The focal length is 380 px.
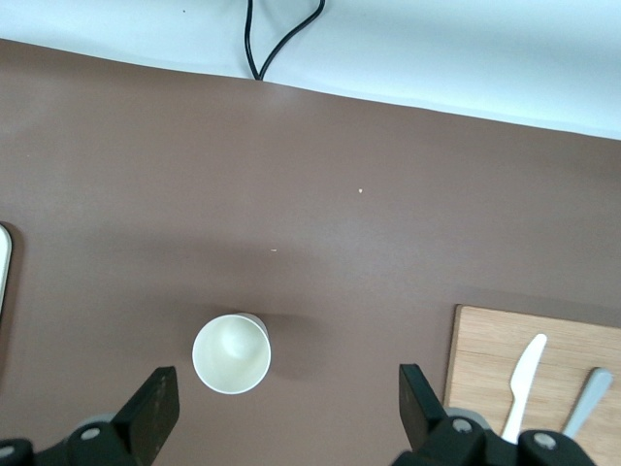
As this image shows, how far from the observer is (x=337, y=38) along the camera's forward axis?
0.468 m

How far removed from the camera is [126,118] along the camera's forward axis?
45.4 centimetres

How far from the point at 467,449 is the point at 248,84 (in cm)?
45.2

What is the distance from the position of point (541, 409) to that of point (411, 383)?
0.410m

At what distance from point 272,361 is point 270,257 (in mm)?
123

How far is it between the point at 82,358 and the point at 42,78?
0.343m

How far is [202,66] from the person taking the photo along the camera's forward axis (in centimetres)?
46.6

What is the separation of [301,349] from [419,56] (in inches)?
15.29

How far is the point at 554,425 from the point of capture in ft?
1.411

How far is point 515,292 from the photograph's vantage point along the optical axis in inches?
17.84

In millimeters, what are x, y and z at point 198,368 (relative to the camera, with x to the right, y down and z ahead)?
(-114, 133, 371)

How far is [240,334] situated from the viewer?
1.431ft

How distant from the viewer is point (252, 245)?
45.0 centimetres

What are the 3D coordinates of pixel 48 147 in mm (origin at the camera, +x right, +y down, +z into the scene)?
(-321, -106, 450)

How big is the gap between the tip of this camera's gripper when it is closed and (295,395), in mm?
308

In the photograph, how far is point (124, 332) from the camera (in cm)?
44.2

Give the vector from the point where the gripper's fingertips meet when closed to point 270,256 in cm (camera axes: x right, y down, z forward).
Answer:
(-4.0, -3.3, 28.6)

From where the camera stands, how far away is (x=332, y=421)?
44.1 centimetres

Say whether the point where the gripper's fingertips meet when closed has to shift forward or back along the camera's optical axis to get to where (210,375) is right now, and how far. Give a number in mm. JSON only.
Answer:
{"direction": "forward", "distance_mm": 217}

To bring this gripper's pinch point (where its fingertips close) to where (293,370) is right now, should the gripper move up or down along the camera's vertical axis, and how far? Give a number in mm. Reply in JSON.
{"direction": "down", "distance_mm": 101}

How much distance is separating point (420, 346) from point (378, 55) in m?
0.360

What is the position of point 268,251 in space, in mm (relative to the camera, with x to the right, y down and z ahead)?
(-53, 21, 450)

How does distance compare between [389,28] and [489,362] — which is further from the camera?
[389,28]
